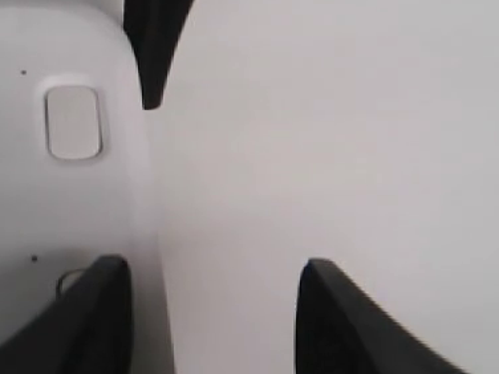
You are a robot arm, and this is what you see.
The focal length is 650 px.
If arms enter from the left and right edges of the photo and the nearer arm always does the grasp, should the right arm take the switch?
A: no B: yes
A: no
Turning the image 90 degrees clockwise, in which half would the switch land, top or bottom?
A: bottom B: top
B: top
